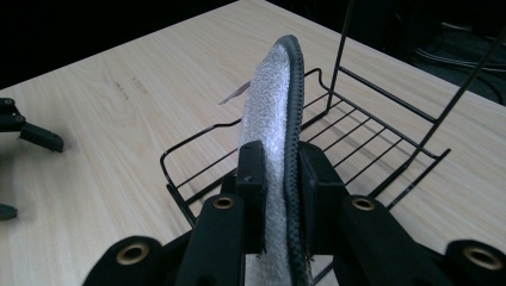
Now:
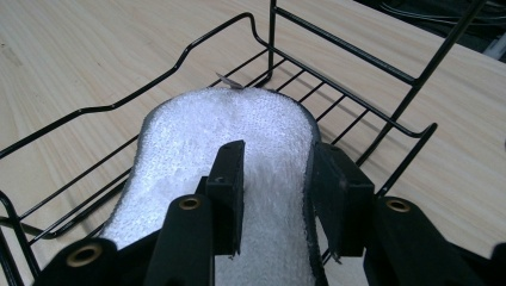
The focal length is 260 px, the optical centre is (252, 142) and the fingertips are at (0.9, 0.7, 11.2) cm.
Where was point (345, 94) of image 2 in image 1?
[386, 127]
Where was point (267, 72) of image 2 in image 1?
[326, 109]
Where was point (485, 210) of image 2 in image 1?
[492, 217]
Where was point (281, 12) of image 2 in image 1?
[342, 69]
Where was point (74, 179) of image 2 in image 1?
[194, 175]
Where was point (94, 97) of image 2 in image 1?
[199, 117]
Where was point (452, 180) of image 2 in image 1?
[467, 195]
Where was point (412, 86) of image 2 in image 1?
[433, 124]
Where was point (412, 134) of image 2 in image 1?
[433, 156]
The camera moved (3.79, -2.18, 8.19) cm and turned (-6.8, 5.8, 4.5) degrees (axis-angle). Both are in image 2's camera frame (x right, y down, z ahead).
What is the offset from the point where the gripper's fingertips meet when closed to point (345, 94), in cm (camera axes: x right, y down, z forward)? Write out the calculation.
Same point in image 1: (386, 127)
Lens distortion: small
Without the rotation = (386, 127) rotated by (6.8, -5.8, -4.5) degrees = (353, 88)
Shift in x = 353 − 345 = 8 px, too small to triangulate
Depth ≈ 17.3 cm
Right of the camera = (x − centre x) × depth ÷ focal length = (345 − 252) × 17.3 ÷ 260 = 6.2 cm
Down from the camera = (y − centre y) × depth ÷ focal length = (94 − 142) × 17.3 ÷ 260 = -3.2 cm
Offset = (right, down, depth) − fingertips = (6.2, -3.2, 17.3) − (0.9, 0.7, 11.2) = (5.3, -3.9, 6.1) cm
Is that point where the fingertips would close? no
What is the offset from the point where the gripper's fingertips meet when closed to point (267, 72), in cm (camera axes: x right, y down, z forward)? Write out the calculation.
Same point in image 1: (326, 109)
Lens distortion: small
Without the rotation = (326, 109) rotated by (6.8, -5.8, -4.5) degrees = (296, 73)
Shift in x = 296 − 267 = 29 px
Pixels from centre = 296 − 252 = 44 px
Depth = (focal length × move right − pixels from centre × move ahead) ÷ shift = (260 × 3.79 − 44 × 8.19) ÷ 29 = (985.4 − 360.36) ÷ 29 = 625.04 ÷ 29 = 21.6 cm
Right of the camera = (x − centre x) × depth ÷ focal length = (267 − 252) × 21.6 ÷ 260 = 1.2 cm
Down from the camera = (y − centre y) × depth ÷ focal length = (72 − 142) × 21.6 ÷ 260 = -5.8 cm
Offset = (right, down, depth) − fingertips = (1.2, -5.8, 21.6) − (0.9, 0.7, 11.2) = (0.3, -6.5, 10.4) cm
Is that point where the fingertips would close? no
